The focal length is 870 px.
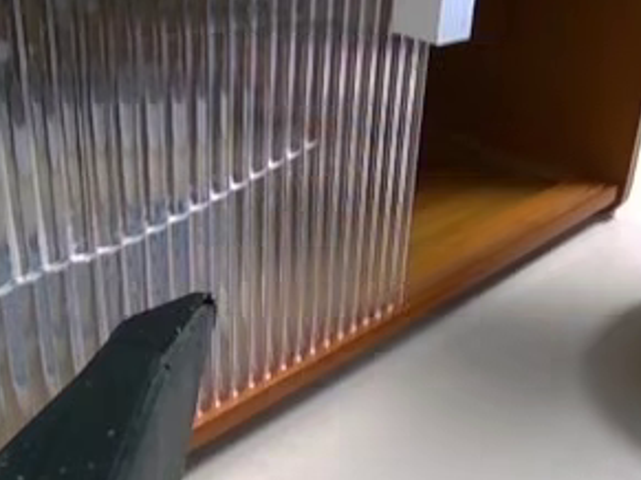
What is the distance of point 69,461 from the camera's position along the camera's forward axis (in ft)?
0.246

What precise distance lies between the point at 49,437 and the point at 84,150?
0.158 m

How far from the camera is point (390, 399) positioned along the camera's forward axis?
336 millimetres

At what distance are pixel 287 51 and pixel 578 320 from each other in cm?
20.8

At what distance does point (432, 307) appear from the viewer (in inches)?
15.07

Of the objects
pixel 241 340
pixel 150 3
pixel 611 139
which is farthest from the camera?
pixel 611 139

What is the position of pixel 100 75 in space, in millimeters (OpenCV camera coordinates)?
(-53, -40, 222)

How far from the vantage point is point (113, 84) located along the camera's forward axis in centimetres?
22.6

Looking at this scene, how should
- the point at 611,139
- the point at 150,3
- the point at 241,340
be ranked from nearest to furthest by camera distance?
the point at 150,3 < the point at 241,340 < the point at 611,139

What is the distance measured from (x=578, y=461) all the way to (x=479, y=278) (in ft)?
0.394

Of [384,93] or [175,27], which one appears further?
[384,93]

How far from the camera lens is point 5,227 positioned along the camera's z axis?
21.7 cm

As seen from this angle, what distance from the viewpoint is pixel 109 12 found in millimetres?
217

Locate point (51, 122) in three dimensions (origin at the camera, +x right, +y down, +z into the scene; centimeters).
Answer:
(-6.4, -2.8, 21.6)

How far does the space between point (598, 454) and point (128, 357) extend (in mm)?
262

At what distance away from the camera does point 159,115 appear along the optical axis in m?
0.239

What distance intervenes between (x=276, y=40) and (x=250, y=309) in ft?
0.289

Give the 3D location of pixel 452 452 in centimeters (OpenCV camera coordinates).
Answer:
(4.8, 7.7, 30.9)

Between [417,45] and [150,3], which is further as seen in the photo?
[417,45]

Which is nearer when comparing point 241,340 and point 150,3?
point 150,3

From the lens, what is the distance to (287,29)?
0.858ft

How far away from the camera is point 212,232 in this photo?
0.269 m

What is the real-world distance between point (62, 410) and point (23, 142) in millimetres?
145
